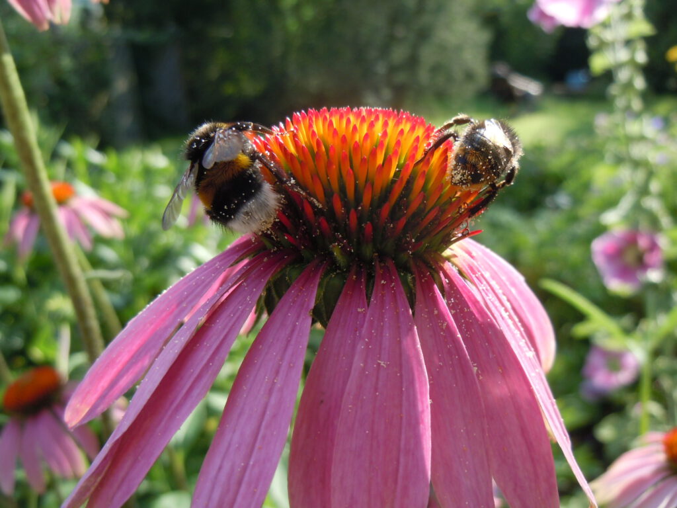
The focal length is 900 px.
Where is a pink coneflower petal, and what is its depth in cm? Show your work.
Pixel: (146, 338)
Endpoints: (66, 422), (245, 236)
Span in pixels = √((245 − 66)² + (422 − 236)²) = 258 px
Real span ≈ 3.7 cm
Depth = focal length × real span / span in pixels = 900 × 3.7 / 258 = 12.9 cm
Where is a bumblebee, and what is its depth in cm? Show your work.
Pixel: (227, 177)
Endpoints: (204, 123), (250, 231)
Span in pixels = √((250 − 204)² + (231 − 123)²) = 117 px
Real span ≈ 1.7 cm
Depth = focal length × real span / span in pixels = 900 × 1.7 / 117 = 13.1 cm
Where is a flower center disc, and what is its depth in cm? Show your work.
Pixel: (362, 193)
Endpoints: (269, 180), (484, 195)
Span in pixels = √((484 − 269)² + (195 − 180)²) = 216 px
Real span ≈ 3.3 cm
Depth = focal length × real span / span in pixels = 900 × 3.3 / 216 = 13.8 cm
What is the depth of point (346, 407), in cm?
11.4
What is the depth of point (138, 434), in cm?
11.6
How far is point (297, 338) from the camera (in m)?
0.120
